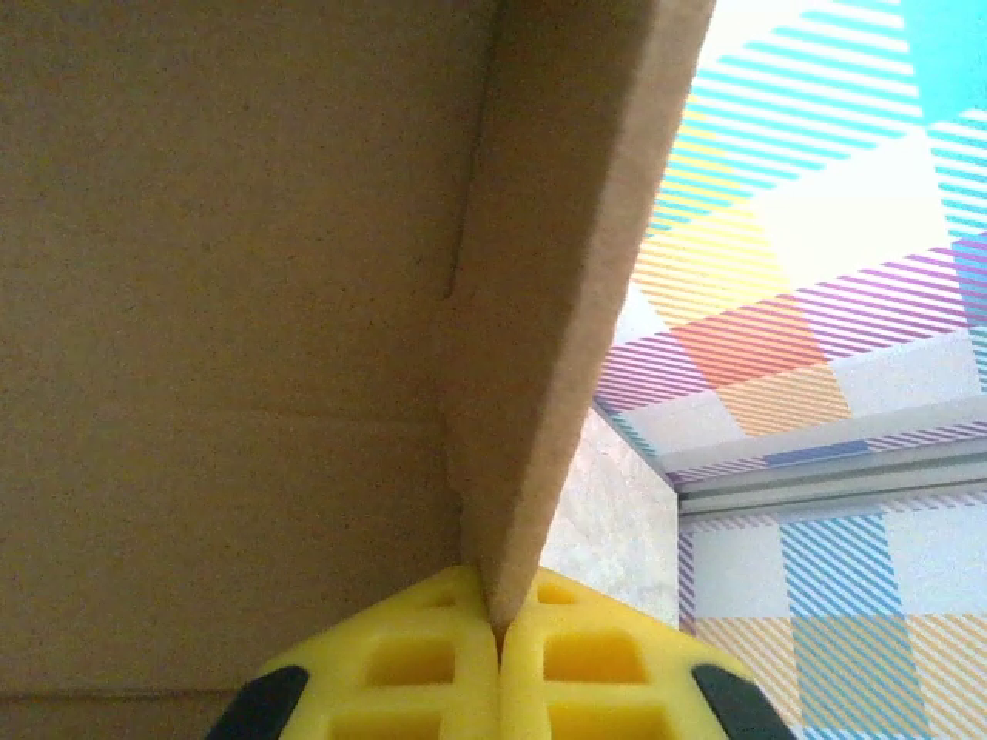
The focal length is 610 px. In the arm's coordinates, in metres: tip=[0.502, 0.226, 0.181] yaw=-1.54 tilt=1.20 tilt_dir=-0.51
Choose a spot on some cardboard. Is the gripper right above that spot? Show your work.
Cardboard: pixel (249, 376)
Spot straight below the gripper: (188, 628)
Gap right in the picture ~ -0.019 m, ignoring height (the point only appears right of the landing spot because of the viewpoint)
Gap up in the picture ~ 0.047 m
Picture right, in the arm's axes = (cos(yaw), sin(yaw)) = (cos(-1.54), sin(-1.54)) = (0.031, -1.000)
Picture up, in the arm's axes = (-sin(yaw), cos(yaw)) = (1.000, 0.031)
Move = gap right * picture right + gap up * picture up = -0.019 * (0.031, -1.000) + 0.047 * (1.000, 0.031) = (0.046, 0.020) m
Goal = tip + move = (0.502, 0.226) + (0.046, 0.020) = (0.548, 0.246) m
Distance to move = sqrt(0.046**2 + 0.020**2) = 0.050 m
Lined up (within 0.02 m)? 0.050 >= 0.02, so no
